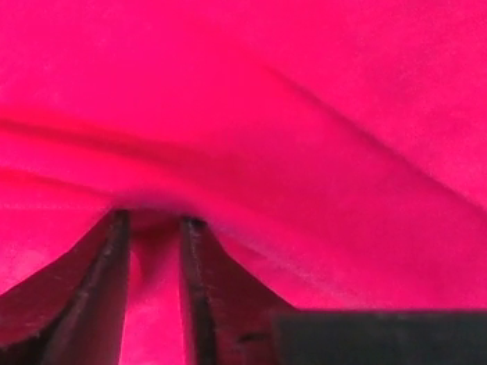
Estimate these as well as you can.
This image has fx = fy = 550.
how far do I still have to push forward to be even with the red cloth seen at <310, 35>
About 0.019 metres, forward only.

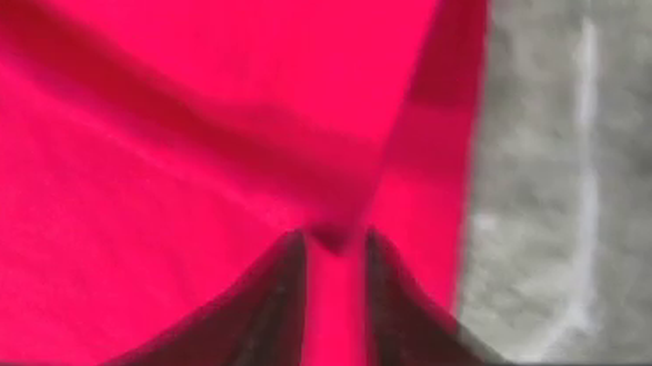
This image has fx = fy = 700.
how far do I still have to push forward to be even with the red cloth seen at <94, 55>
About 0.078 metres, forward only.

